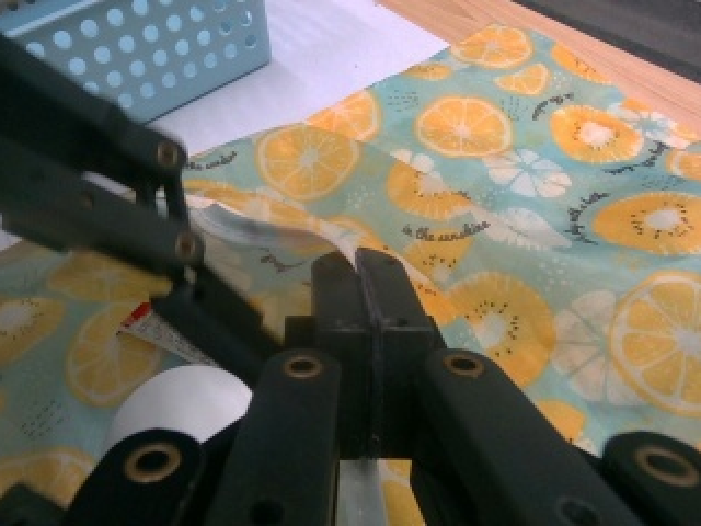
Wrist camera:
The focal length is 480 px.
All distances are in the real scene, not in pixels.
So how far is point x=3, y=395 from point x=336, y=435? Approximately 8.1 in
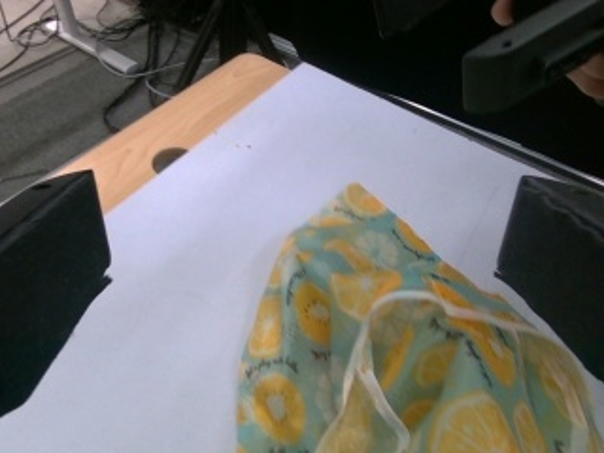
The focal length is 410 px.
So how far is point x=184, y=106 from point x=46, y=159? Approximately 37.5 in
